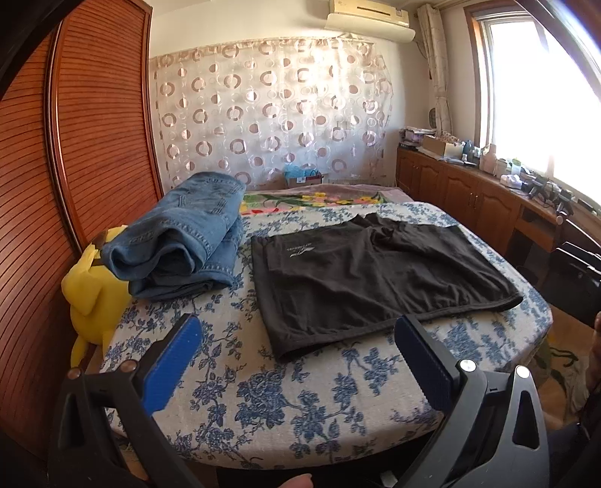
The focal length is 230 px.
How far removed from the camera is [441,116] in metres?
1.596

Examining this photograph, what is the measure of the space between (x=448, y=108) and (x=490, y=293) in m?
2.207

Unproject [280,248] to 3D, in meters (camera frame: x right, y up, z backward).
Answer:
(-0.032, 0.001, -0.388)

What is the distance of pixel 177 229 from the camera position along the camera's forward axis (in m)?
0.245

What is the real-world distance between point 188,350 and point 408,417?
0.626ft

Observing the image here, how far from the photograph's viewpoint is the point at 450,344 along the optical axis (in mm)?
208

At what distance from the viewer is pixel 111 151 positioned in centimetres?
66.1

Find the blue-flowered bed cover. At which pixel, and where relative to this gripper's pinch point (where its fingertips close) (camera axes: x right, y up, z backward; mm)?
(285, 398), offset (-12, -102, -50)

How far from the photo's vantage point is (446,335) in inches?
8.71

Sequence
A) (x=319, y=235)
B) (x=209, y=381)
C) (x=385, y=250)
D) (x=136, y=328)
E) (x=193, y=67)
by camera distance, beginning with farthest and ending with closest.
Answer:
1. (x=193, y=67)
2. (x=319, y=235)
3. (x=385, y=250)
4. (x=136, y=328)
5. (x=209, y=381)

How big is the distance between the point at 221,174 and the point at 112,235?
45.1 cm

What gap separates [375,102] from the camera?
71.12 inches

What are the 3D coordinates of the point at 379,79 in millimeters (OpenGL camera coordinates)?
(777, 1647, -1688)

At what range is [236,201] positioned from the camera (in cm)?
39.8

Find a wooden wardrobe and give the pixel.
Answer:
(56,187)

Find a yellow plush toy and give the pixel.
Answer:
(94, 296)

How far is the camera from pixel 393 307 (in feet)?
0.852

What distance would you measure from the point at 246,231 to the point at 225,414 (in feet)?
1.159

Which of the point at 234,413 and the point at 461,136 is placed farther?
the point at 461,136

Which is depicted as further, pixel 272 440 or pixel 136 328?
pixel 136 328
